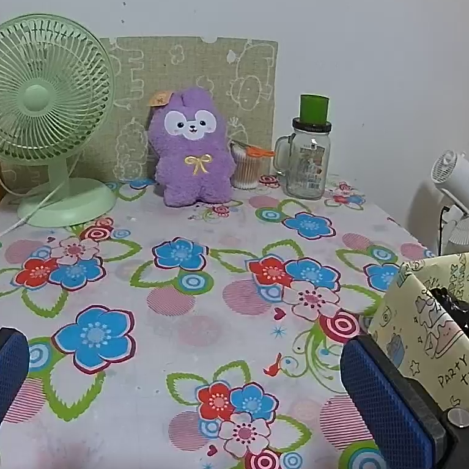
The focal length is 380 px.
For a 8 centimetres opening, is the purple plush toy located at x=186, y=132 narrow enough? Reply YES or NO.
NO
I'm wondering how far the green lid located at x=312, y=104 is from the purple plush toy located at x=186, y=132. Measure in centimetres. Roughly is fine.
About 22 centimetres
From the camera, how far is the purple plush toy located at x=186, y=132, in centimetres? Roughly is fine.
About 62 centimetres
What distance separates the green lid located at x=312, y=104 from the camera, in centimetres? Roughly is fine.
About 60 centimetres
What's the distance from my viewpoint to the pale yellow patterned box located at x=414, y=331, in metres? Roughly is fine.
About 0.26 metres
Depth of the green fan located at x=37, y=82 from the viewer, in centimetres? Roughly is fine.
About 43 centimetres
